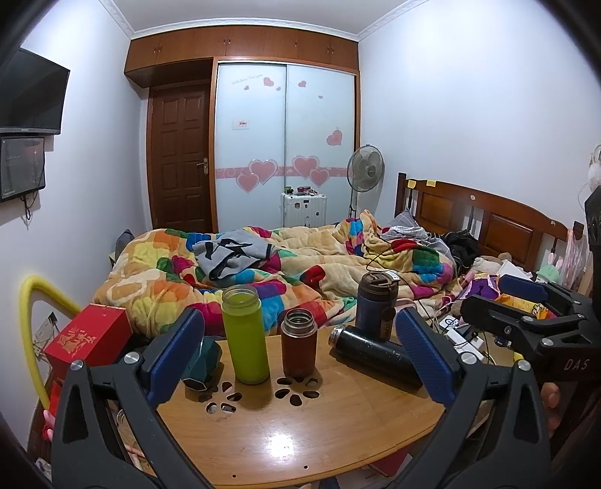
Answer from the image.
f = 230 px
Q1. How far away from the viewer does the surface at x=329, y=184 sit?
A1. 2.41 m.

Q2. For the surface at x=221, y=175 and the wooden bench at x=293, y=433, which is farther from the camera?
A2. The surface at x=221, y=175.

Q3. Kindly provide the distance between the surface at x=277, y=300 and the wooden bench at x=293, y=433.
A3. 0.45 m.

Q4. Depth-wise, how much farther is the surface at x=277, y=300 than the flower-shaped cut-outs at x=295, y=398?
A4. 0.36 m.

